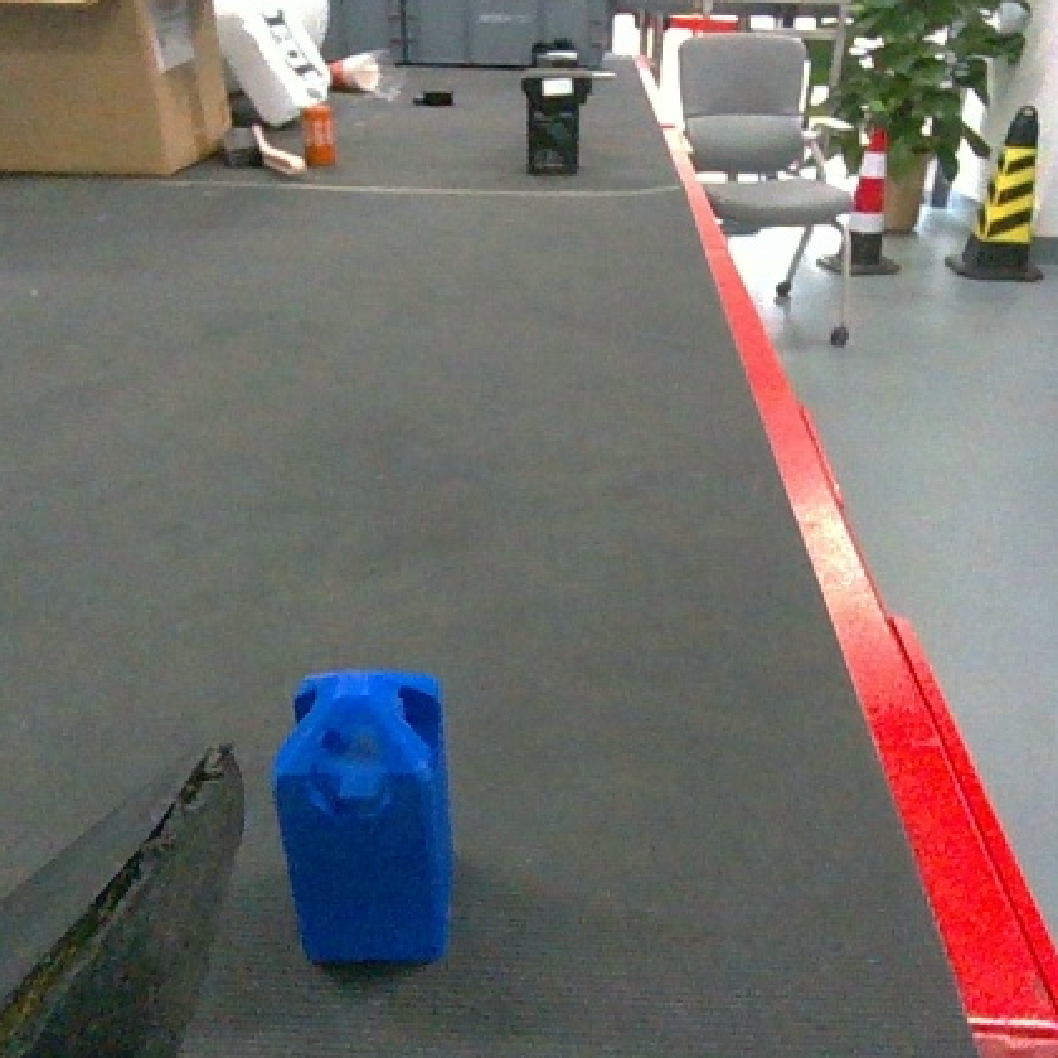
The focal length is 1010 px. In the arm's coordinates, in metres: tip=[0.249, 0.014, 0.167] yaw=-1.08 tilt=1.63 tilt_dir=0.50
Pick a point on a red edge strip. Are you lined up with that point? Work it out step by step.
Red edge strip: pixel (1041, 1054)
Spot straight below the gripper: below the image
Offset right in the image ≈ 0.145 m
Offset up in the image ≈ 0.124 m
Image right, in the arm's axes = (cos(yaw), sin(yaw)) = (cos(-1.08), sin(-1.08)) = (0.471, -0.882)
Image up, in the arm's axes = (-sin(yaw), cos(yaw)) = (0.882, 0.471)
Move = offset right * image right + offset up * image up = 0.145 * (0.471, -0.882) + 0.124 * (0.882, 0.471) = (0.178, -0.069) m
New position = tip + move = (0.249, 0.014) + (0.178, -0.069) = (0.427, -0.055) m
Distance to move = sqrt(0.178^2 + (-0.069)^2) = 0.191 m
Lined up (within 0.02 m)? 0.191 >= 0.02, so no
